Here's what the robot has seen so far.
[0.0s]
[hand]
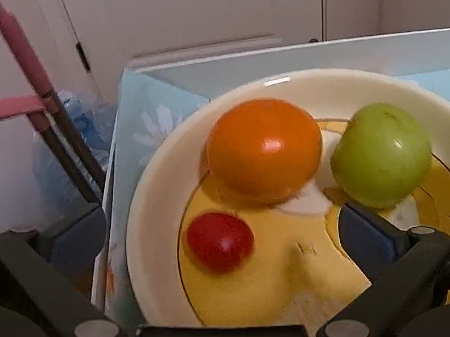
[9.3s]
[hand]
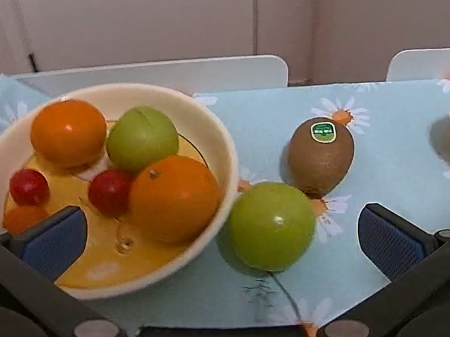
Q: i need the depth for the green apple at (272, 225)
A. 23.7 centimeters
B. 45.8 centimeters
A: A
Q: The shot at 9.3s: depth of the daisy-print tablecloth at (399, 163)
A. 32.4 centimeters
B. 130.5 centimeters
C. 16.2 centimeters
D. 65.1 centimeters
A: A
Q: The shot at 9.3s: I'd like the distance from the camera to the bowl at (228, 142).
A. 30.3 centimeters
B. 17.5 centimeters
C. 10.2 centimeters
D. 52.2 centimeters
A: A
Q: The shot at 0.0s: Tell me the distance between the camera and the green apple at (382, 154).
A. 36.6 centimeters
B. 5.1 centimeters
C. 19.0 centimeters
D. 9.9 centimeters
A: C
